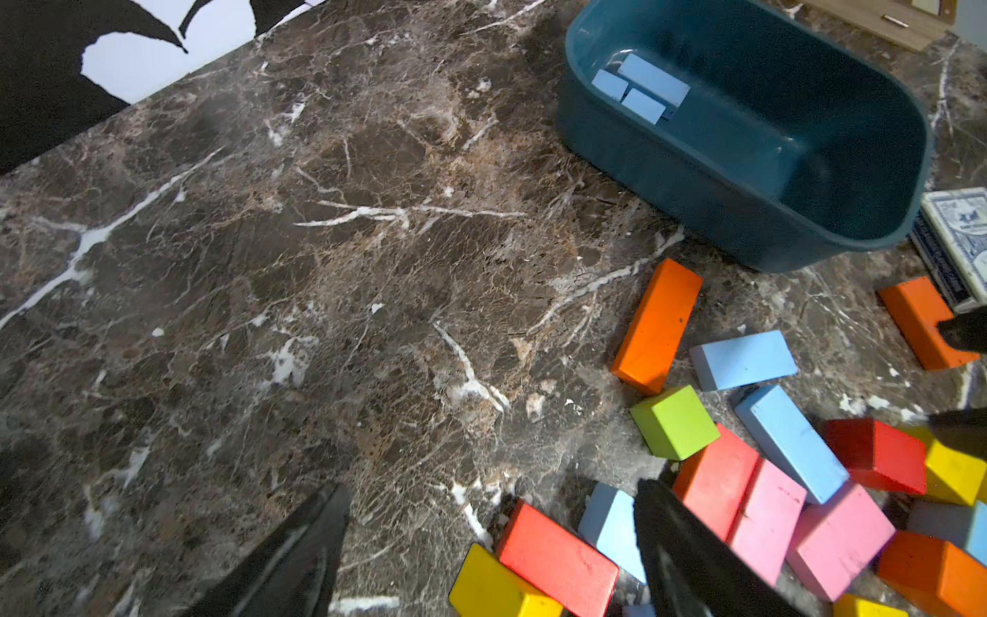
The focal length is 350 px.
Operator: For grasp planning: is the width of the blue block near x=793, y=446 more than 0.02m? (yes/no)
Robot: Yes.
Operator: To place the red block near x=882, y=457 at the yellow block near x=491, y=592, which direction across the image would it travel, left or right?
Robot: Left.
Operator: Horizontally, relative to the blue block near x=793, y=446, is the yellow block near x=491, y=592 left or right in the picture?
Robot: Left.
Operator: The red block near x=882, y=457 won't move. To reach it, does the yellow block near x=491, y=592 go up or down in the image?
Robot: Up.
